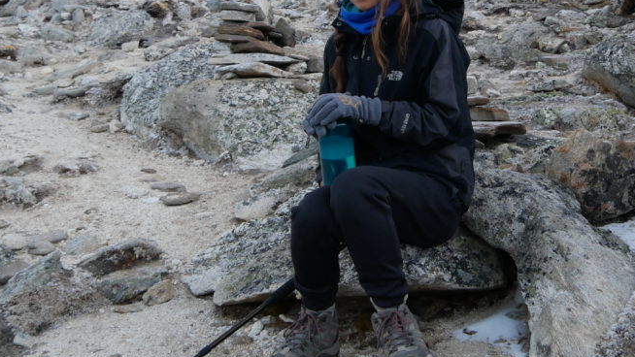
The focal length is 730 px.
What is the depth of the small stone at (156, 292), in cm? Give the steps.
Edge pixels: (142, 301), (174, 286)
Real span ≈ 16.3 cm
Apparent span = sqrt((174 - 142)^2 + (301 - 286)^2) = 35 px
Distance from the camera = focal length * real span / apparent span = 730 * 16.3 / 35 = 340.0 cm
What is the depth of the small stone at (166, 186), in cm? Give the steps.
Edge pixels: (150, 187), (185, 187)
Real span ≈ 23.4 cm
Apparent span = 185 - 150 = 35 px
Distance from the camera = focal length * real span / apparent span = 730 * 23.4 / 35 = 488.1 cm
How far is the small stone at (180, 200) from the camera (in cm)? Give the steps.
Edge pixels: (160, 201), (200, 196)
Real span ≈ 25.7 cm
Apparent span = sqrt((200 - 160)^2 + (201 - 196)^2) = 40 px
Distance from the camera = focal length * real span / apparent span = 730 * 25.7 / 40 = 469.0 cm
